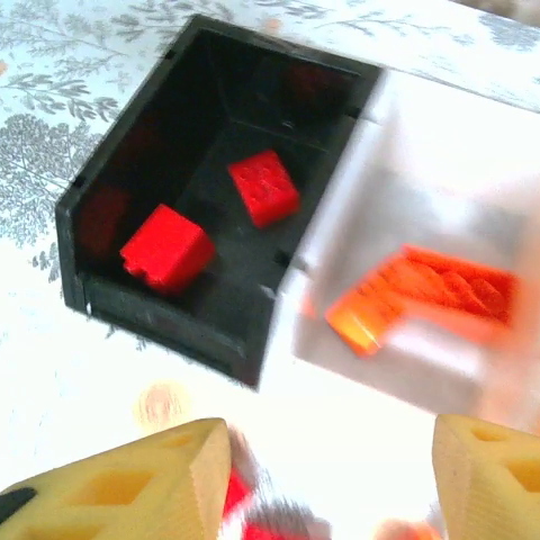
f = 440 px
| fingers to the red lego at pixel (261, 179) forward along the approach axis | 0.209 m |
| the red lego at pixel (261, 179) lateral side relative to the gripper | Left |
